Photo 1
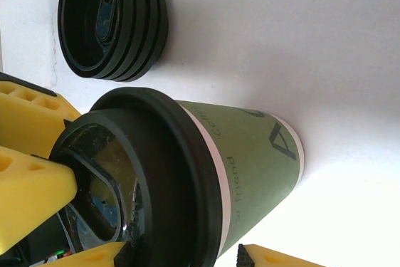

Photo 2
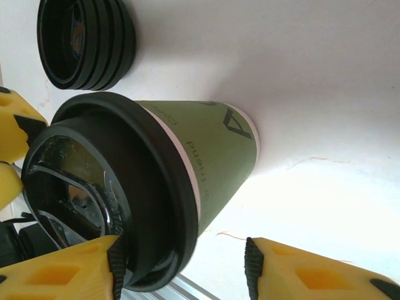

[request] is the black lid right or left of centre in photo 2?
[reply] left
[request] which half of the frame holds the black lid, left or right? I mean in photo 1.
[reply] left
